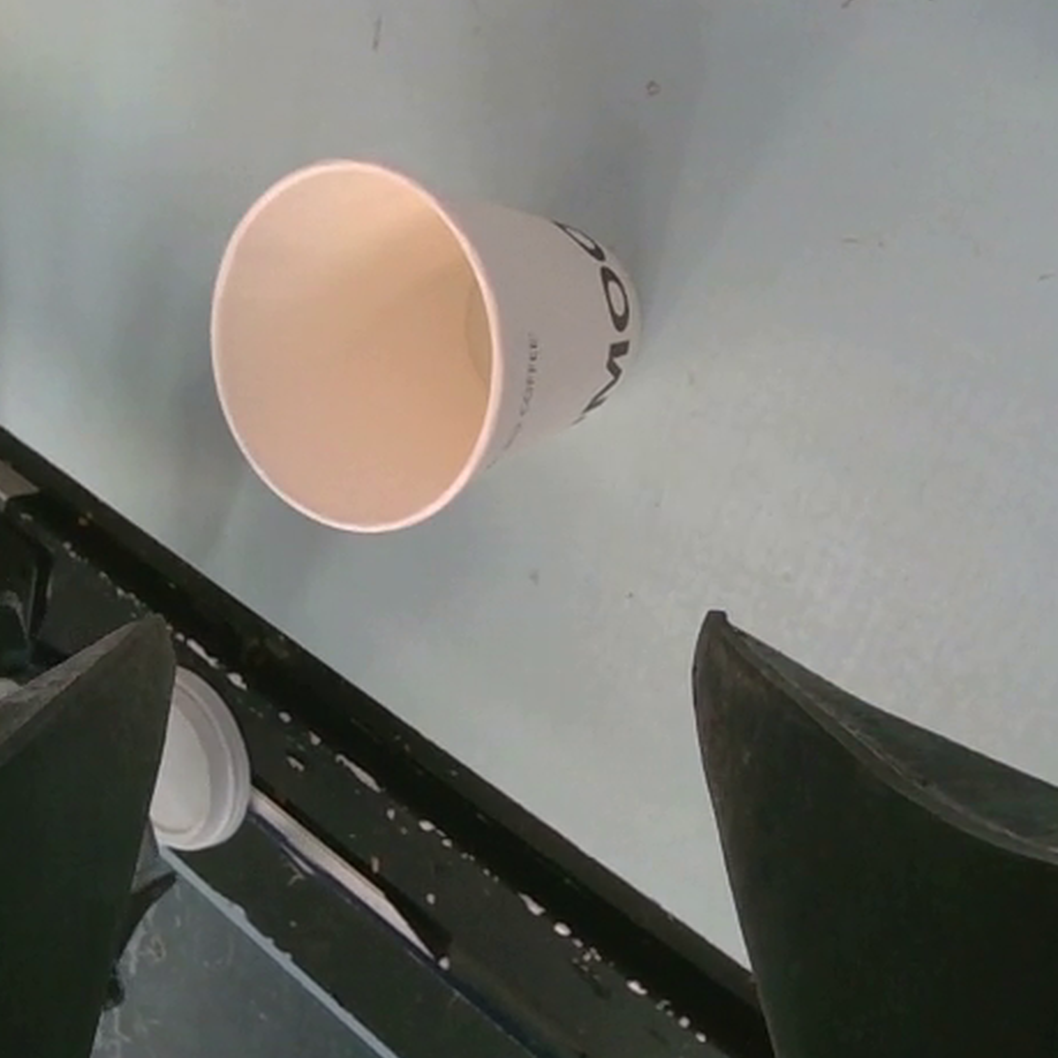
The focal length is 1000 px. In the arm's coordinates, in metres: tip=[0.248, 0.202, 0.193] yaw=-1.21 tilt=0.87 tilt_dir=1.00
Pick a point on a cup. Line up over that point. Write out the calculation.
Cup: pixel (427, 319)
Going straight down, the gripper lands at: (782, 466)
Gap right in the image ≈ -0.105 m
Gap up in the image ≈ 0.041 m
Image right, in the arm's axes = (cos(yaw), sin(yaw)) = (cos(-1.21), sin(-1.21)) = (0.353, -0.936)
Image up, in the arm's axes = (-sin(yaw), cos(yaw)) = (0.936, 0.353)
Move = gap right * image right + gap up * image up = -0.105 * (0.353, -0.936) + 0.041 * (0.936, 0.353) = (0.001, 0.113) m
New position = tip + move = (0.248, 0.202) + (0.001, 0.113) = (0.249, 0.315) m
Length of the move = sqrt(0.001^2 + 0.113^2) = 0.113 m
Lined up to begin with (within 0.02 m)? 0.113 >= 0.02, so no
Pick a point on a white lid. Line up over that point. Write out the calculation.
White lid: pixel (203, 789)
Going straight down, the gripper lands at: (782, 466)
Gap right in the image ≈ -0.247 m
Gap up in the image ≈ -0.177 m
Image right, in the arm's axes = (cos(yaw), sin(yaw)) = (cos(-1.21), sin(-1.21)) = (0.353, -0.936)
Image up, in the arm's axes = (-sin(yaw), cos(yaw)) = (0.936, 0.353)
Move = gap right * image right + gap up * image up = -0.247 * (0.353, -0.936) + (-0.177) * (0.936, 0.353) = (-0.253, 0.169) m
New position = tip + move = (0.248, 0.202) + (-0.253, 0.169) = (-0.005, 0.371) m
Length of the move = sqrt((-0.253)^2 + 0.169^2) = 0.304 m
Lined up to begin with (within 0.02 m)? 0.304 >= 0.02, so no
